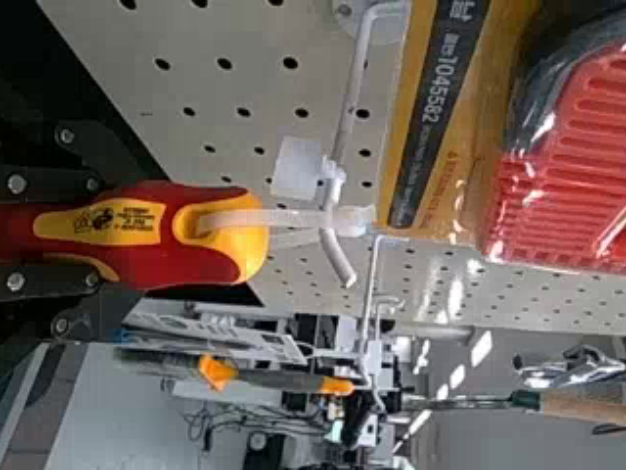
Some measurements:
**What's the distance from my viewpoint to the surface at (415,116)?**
That's 90 mm.

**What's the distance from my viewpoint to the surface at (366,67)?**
That's 177 mm.

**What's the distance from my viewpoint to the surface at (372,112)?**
That's 203 mm.

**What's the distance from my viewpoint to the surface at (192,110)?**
That's 221 mm.

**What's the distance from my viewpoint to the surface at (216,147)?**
That's 241 mm.

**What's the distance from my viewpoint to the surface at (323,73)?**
That's 182 mm.

